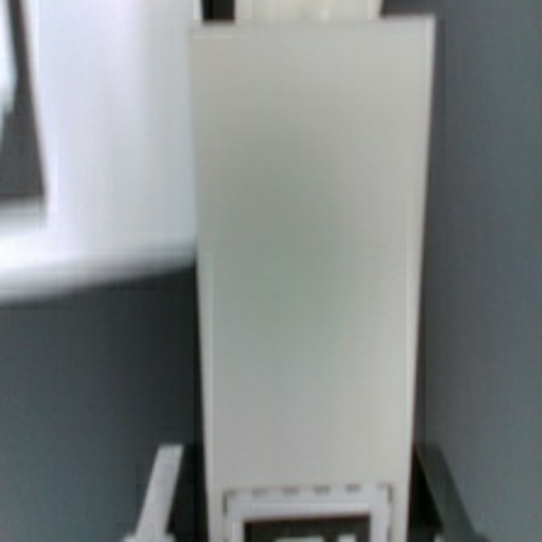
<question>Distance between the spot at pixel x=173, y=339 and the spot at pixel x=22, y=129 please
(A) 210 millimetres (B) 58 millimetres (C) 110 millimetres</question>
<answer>B</answer>
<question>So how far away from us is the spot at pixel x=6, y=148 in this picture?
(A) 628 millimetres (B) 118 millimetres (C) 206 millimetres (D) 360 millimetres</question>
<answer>B</answer>
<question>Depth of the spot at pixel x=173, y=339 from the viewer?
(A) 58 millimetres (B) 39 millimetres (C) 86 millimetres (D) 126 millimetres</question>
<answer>D</answer>
